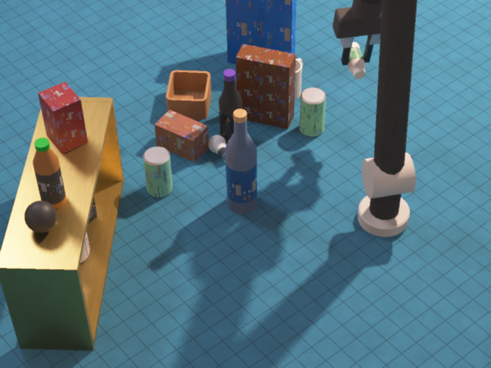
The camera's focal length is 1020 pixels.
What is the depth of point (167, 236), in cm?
249.0
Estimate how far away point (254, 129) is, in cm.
275.6
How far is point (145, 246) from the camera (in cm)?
246.8
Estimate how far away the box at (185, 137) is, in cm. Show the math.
True size: about 15.1 cm
Endpoints: (155, 124), (208, 147)
Size in the image = sqrt((208 - 155)^2 + (147 - 124)^2) = 58 px
Distance from the camera = focal length * true size / size in the image = 1020 * 15.1 / 58 = 265.6 cm
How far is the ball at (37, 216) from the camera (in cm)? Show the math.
True size: about 6.5 cm
Endpoints: (24, 216), (56, 216)
Size in the image = 56 - 24 = 32 px
Distance from the camera = focal length * true size / size in the image = 1020 * 6.5 / 32 = 207.2 cm
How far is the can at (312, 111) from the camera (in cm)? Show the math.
True size: about 13.1 cm
Endpoints: (311, 136), (313, 87)
Size in the image = sqrt((313 - 311)^2 + (136 - 87)^2) = 49 px
Distance from the camera = focal length * true size / size in the image = 1020 * 13.1 / 49 = 272.7 cm
